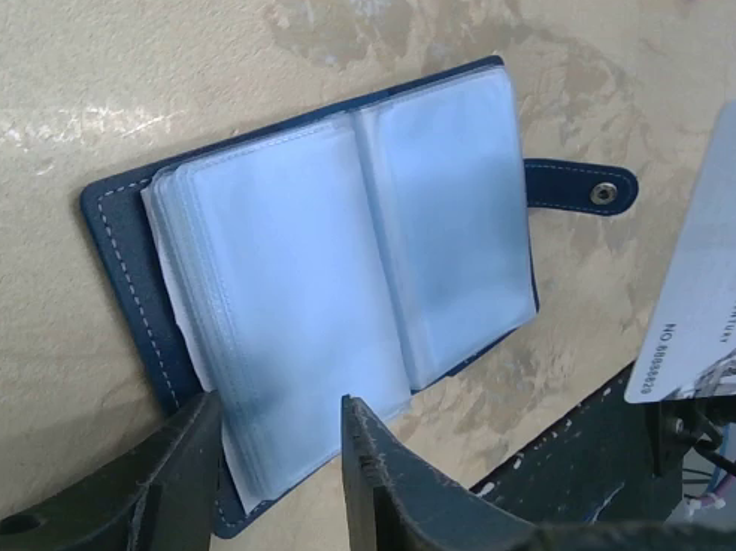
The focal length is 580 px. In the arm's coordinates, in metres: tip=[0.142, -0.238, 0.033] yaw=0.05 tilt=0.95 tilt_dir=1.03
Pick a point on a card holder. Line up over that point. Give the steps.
Card holder: pixel (559, 185)
Where the gripper would land: (255, 398)
Error right in the picture: about 0.144 m
Error up in the picture: about 0.067 m
Picture right, in the arm's axes = (cos(yaw), sin(yaw)) = (cos(0.05), sin(0.05)) = (0.999, 0.050)
Picture up, in the arm's axes = (-sin(yaw), cos(yaw)) = (-0.050, 0.999)
Move = error right * picture right + error up * picture up = 0.144 * (0.999, 0.050) + 0.067 * (-0.050, 0.999) = (0.141, 0.074) m
New position = tip + move = (0.142, -0.238) + (0.141, 0.074) = (0.283, -0.164) m
Length of the move = sqrt(0.141^2 + 0.074^2) = 0.159 m
Lined up already (within 0.02 m)? 0.159 >= 0.02, so no
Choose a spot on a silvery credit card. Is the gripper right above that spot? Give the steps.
Silvery credit card: pixel (711, 344)
Where the gripper would land: (255, 398)
Error right in the picture: about 0.091 m
Error up in the picture: about 0.015 m
Picture right, in the arm's axes = (cos(yaw), sin(yaw)) = (cos(0.05), sin(0.05)) = (0.999, 0.050)
Picture up, in the arm's axes = (-sin(yaw), cos(yaw)) = (-0.050, 0.999)
Move = error right * picture right + error up * picture up = 0.091 * (0.999, 0.050) + 0.015 * (-0.050, 0.999) = (0.090, 0.020) m
New position = tip + move = (0.142, -0.238) + (0.090, 0.020) = (0.232, -0.218) m
Length of the move = sqrt(0.090^2 + 0.020^2) = 0.092 m
Lined up (within 0.02 m)? 0.092 >= 0.02, so no
